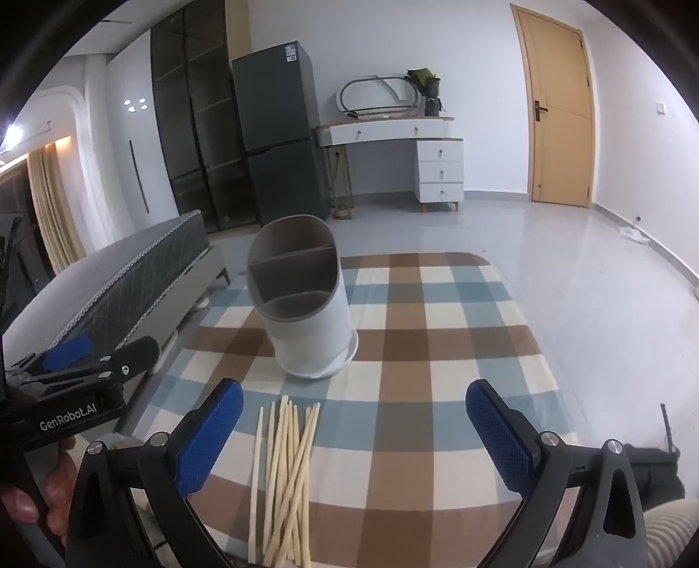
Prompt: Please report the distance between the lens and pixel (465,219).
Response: 1718 mm.

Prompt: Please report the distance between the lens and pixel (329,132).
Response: 1508 mm.

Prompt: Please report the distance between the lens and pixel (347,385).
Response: 320 mm.

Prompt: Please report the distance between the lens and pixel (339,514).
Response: 190 mm.

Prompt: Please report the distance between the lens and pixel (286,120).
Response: 1409 mm.

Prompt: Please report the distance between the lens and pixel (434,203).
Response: 1987 mm.

